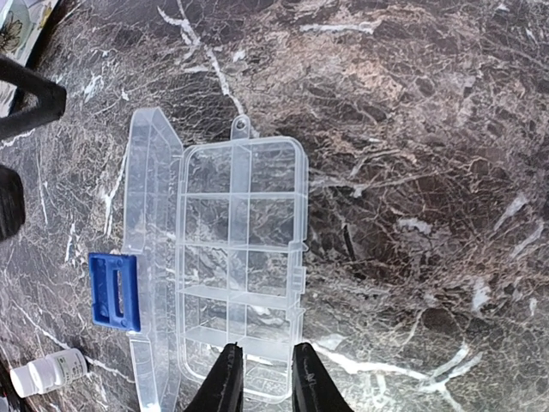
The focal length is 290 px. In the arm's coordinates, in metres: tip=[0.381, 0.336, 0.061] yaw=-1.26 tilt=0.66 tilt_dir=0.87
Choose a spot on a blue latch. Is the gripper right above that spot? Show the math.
Blue latch: pixel (107, 266)
Going straight down, the gripper lands at: (303, 320)
Offset right in the image ≈ -0.041 m
Offset up in the image ≈ 0.031 m
Image right, in the arm's axes = (cos(yaw), sin(yaw)) = (cos(-1.26), sin(-1.26)) = (0.306, -0.952)
Image up, in the arm's axes = (-sin(yaw), cos(yaw)) = (0.952, 0.306)
Move = offset right × image right + offset up × image up = -0.041 × (0.306, -0.952) + 0.031 × (0.952, 0.306) = (0.017, 0.049) m
Goal = tip + move = (0.381, 0.336) + (0.017, 0.049) = (0.398, 0.385) m
Length of the move = √(0.017² + 0.049²) = 0.052 m
Lined up (within 0.02 m)? 0.052 ≥ 0.02, so no
